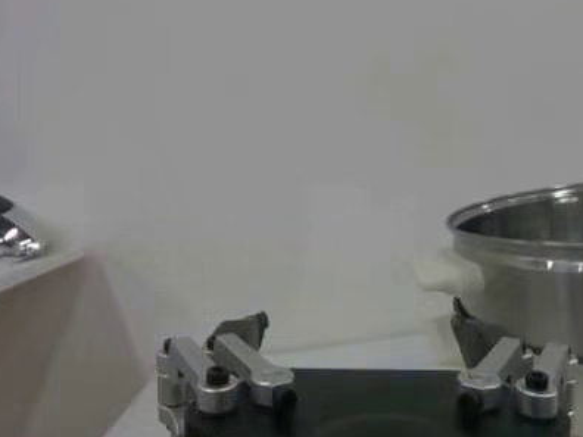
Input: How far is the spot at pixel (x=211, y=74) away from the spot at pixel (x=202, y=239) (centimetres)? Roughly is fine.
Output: They're about 24 centimetres apart.
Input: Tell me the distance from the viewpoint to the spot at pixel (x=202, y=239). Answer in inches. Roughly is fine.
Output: 29 inches, roughly.
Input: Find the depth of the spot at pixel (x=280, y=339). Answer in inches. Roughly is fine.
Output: I'd say 29 inches.
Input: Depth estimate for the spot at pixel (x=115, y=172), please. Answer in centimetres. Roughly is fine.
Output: About 74 centimetres.
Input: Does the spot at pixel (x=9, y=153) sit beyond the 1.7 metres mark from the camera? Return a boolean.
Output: False
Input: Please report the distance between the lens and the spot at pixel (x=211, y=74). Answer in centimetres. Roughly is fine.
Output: That's 70 centimetres.
